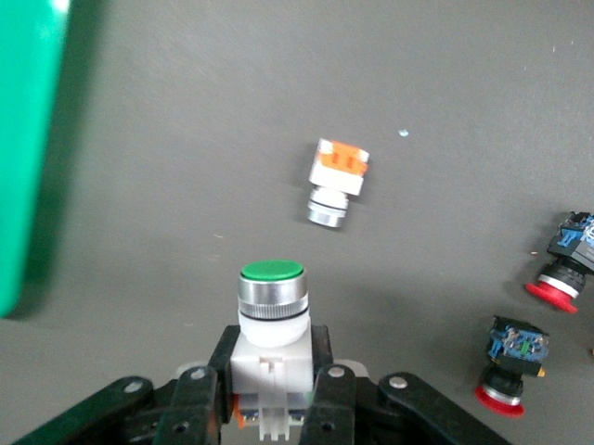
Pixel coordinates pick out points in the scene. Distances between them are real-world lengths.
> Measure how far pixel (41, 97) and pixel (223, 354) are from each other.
About 248 millimetres.
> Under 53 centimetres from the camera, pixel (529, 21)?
yes
